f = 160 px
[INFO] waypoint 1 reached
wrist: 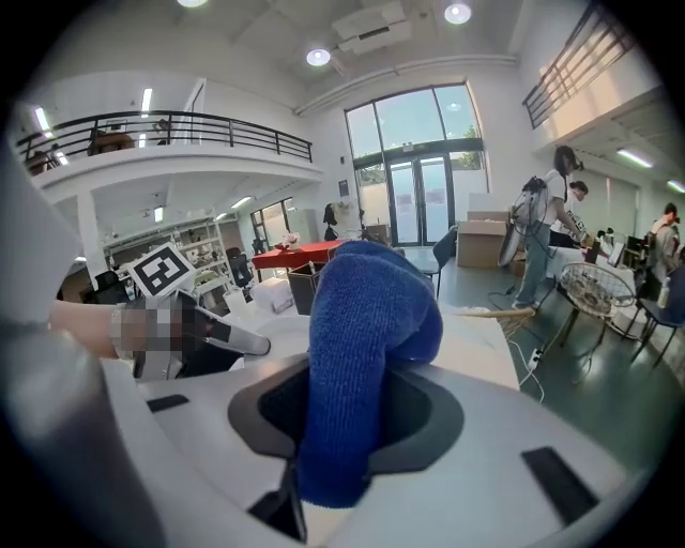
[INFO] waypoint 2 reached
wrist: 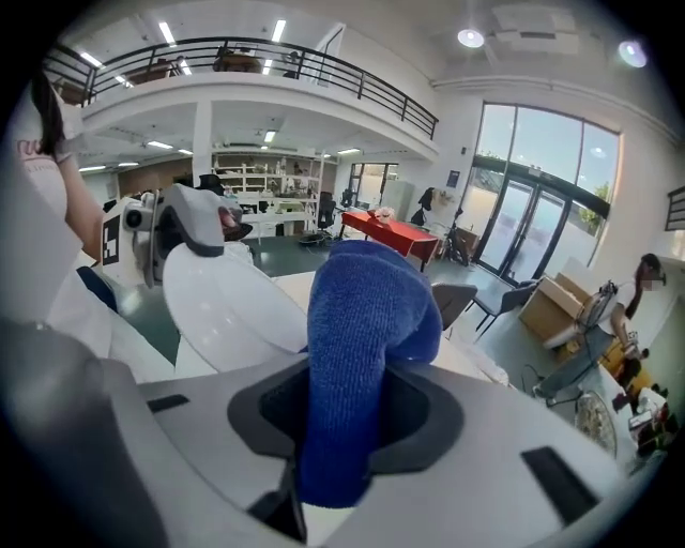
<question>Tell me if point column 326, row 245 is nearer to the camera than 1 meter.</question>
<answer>No.</answer>
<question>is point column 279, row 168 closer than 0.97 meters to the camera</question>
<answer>No.</answer>
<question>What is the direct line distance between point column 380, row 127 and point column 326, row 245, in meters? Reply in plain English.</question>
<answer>Somewhere around 2.77 meters.</answer>
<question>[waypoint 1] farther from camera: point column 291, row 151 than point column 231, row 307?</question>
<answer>Yes.</answer>
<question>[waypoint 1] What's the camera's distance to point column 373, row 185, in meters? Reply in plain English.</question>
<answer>It's 4.09 meters away.</answer>
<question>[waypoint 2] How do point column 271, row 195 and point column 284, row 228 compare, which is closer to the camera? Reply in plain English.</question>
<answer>Point column 271, row 195.</answer>
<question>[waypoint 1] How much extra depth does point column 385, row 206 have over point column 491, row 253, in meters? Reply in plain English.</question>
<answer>Just about 2.07 meters.</answer>
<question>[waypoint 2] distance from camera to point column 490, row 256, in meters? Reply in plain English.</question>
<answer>The camera is 3.14 meters from point column 490, row 256.</answer>
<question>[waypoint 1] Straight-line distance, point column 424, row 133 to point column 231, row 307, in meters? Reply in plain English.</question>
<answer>I get 4.93 meters.</answer>
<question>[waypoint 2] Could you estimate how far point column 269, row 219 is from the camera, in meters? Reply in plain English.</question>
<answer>Its depth is about 2.67 meters.</answer>
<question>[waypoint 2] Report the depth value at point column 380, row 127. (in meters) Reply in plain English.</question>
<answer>About 2.64 meters.</answer>
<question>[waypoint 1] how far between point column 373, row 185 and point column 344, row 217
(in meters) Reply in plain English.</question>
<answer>About 1.20 meters, straight-line.</answer>
